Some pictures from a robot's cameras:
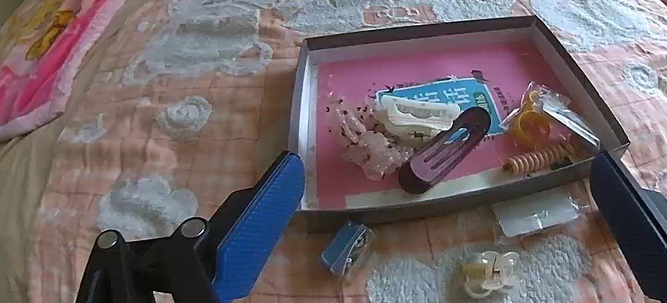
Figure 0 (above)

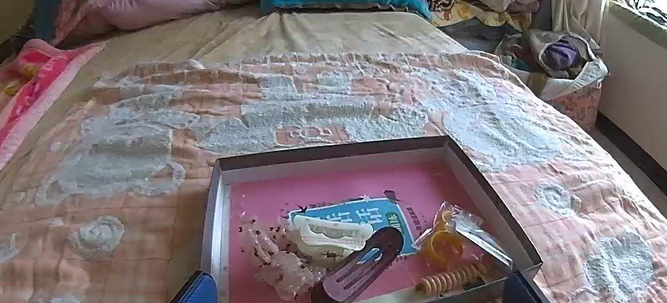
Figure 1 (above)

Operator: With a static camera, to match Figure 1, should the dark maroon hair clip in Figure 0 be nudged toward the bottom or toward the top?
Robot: Toward the bottom.
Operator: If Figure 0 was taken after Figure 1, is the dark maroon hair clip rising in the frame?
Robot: Yes.
